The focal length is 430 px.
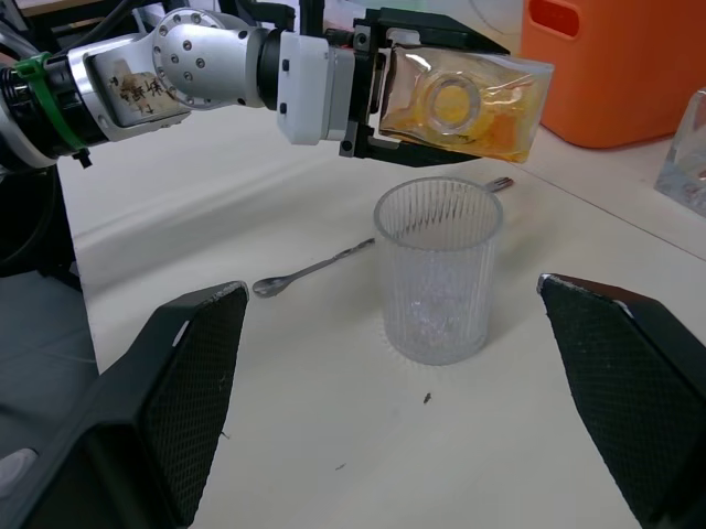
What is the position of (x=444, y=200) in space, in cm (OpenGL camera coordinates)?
(5.3, 3.5, -25.7)

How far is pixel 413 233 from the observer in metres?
0.263

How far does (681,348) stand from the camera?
65 mm

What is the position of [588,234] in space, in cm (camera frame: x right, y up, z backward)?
(18.5, 2.0, -34.0)

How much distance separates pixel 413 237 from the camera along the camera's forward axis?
265 millimetres

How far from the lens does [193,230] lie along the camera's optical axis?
392mm

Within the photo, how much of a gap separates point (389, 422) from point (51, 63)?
0.297 m

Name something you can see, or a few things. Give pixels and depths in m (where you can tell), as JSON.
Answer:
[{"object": "glass", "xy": [438, 270]}, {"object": "flask", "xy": [458, 105], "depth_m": 0.229}]

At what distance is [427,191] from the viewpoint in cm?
25.4

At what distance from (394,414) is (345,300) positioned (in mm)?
94

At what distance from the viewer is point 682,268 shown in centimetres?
30.3

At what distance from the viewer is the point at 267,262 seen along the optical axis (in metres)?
0.350

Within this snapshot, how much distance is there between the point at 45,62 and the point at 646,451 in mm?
343

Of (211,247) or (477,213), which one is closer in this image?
(477,213)

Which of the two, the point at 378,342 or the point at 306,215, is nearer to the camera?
the point at 378,342

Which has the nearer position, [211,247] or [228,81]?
[228,81]

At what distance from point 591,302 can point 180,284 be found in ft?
1.033

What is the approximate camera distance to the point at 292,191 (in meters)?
0.427
